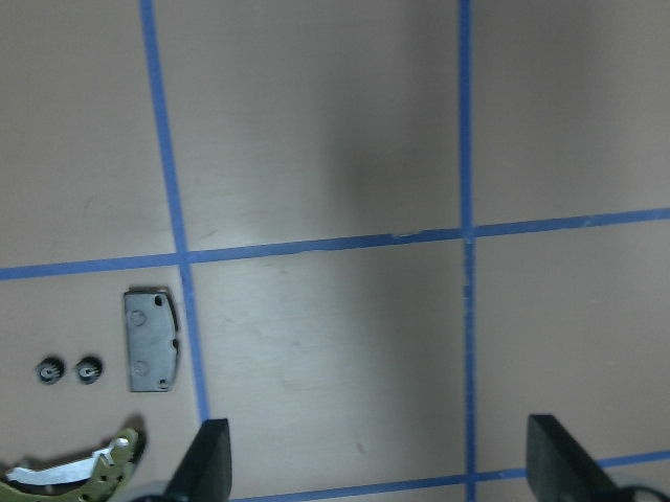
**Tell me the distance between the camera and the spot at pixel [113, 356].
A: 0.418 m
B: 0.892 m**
A

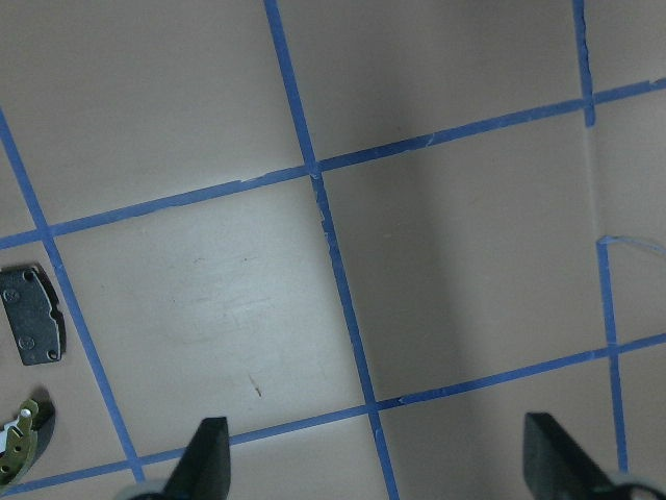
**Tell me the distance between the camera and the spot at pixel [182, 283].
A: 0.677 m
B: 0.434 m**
B

